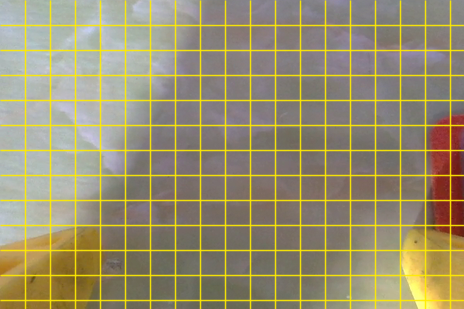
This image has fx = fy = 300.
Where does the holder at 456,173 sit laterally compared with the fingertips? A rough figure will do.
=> Right: 65 millimetres.
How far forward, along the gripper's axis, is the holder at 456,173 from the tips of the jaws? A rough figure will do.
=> 9 millimetres.
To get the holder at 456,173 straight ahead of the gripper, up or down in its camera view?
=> Up.
